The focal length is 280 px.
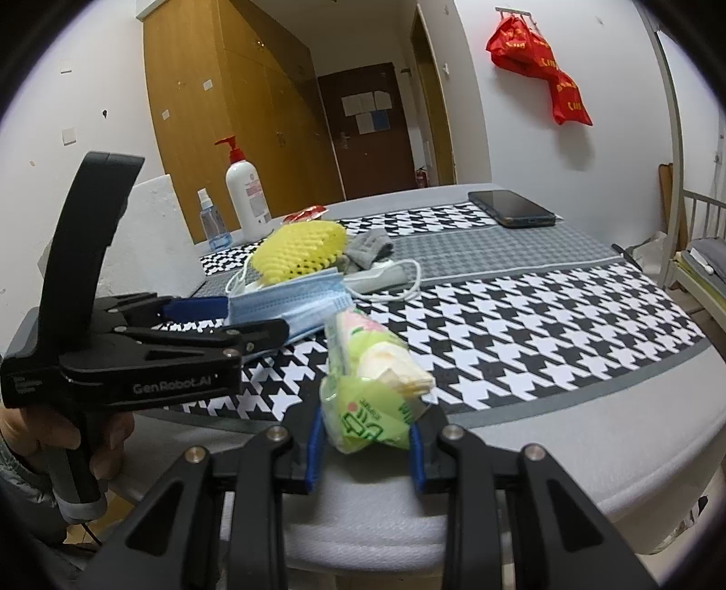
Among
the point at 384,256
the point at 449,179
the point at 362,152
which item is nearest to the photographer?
the point at 384,256

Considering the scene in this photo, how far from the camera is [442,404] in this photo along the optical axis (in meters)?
0.121

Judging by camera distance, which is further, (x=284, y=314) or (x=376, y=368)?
(x=284, y=314)

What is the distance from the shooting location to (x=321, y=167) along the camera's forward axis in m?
2.819

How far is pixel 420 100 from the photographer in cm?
241.7

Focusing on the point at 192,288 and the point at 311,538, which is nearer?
the point at 311,538

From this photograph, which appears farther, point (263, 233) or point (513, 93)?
point (513, 93)

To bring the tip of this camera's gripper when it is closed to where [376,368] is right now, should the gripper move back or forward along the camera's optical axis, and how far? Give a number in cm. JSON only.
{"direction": "back", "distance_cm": 3.5}

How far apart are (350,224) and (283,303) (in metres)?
0.259

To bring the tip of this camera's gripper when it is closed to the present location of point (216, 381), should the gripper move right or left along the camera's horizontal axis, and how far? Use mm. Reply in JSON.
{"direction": "left", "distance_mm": 63}

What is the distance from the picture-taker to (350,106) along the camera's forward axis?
304.5cm

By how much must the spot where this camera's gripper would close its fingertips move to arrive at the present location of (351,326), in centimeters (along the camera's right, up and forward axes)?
(-0.7, 2.8, 0.0)

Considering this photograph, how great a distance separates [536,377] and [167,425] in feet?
0.719

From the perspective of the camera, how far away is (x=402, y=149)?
10.934ft

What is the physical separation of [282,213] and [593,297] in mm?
1929

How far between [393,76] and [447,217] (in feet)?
12.530

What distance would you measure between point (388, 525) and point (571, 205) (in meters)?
1.640

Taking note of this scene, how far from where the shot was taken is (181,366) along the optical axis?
0.090 m

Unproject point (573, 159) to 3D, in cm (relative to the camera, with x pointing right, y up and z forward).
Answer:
(108.2, 76.9, 97.0)

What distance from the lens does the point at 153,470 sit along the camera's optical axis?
0.344 feet

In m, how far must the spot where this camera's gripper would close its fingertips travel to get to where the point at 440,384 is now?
0.037

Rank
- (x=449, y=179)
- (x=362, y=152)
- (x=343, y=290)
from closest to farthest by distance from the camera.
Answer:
(x=343, y=290) → (x=449, y=179) → (x=362, y=152)

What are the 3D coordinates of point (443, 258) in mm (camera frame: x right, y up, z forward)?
(73, 46, 247)

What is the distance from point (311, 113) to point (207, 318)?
3.334m

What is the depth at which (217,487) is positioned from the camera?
0.061m

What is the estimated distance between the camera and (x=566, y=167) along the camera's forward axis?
3.289 feet

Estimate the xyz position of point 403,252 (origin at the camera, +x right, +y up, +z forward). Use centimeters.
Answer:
(4.0, 5.8, 27.7)
